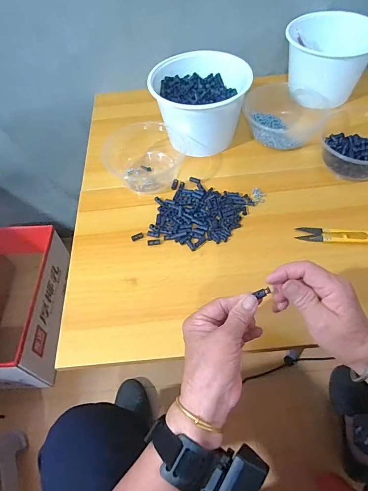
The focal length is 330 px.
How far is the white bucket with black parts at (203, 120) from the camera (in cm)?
58.9
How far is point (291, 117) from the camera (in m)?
0.578
